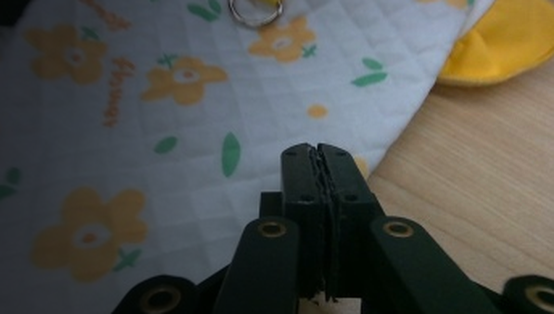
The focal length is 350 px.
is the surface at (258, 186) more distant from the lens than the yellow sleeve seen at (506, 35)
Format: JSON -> {"value": false}
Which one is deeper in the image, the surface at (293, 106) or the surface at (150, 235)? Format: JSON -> {"value": "surface at (293, 106)"}
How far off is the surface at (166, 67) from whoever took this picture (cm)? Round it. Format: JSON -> {"value_cm": 14}
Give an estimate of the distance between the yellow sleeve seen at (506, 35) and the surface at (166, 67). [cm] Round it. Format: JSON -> {"value_cm": 15}
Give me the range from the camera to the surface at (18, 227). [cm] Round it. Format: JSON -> {"value_cm": 11}
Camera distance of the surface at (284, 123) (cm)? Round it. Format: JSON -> {"value_cm": 12}
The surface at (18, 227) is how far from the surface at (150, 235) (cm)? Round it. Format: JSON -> {"value_cm": 4}
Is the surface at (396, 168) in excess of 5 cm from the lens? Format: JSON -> {"value": true}
